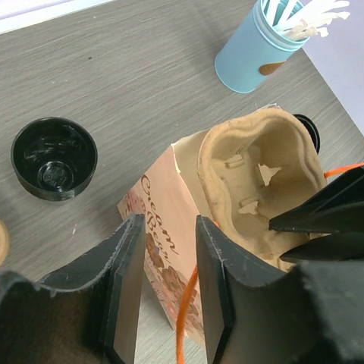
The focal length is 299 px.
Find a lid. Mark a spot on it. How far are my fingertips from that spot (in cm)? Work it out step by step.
Where the fingertips would meet: at (169, 219), depth ≈ 14.9 cm
Lid: at (54, 157), depth ≈ 40.4 cm
Ahead = object depth − fingertip depth = 40.4 − 14.9 = 25.5 cm
Right of the fingertips ≈ -16.2 cm
Down from the fingertips ≈ -5.4 cm
Straight-line distance = √(ahead² + right² + down²) = √(25.5² + (-16.2)² + (-5.4)²) = 30.7 cm
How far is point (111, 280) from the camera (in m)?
0.072
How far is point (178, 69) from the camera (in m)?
0.575
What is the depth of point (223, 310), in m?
0.069
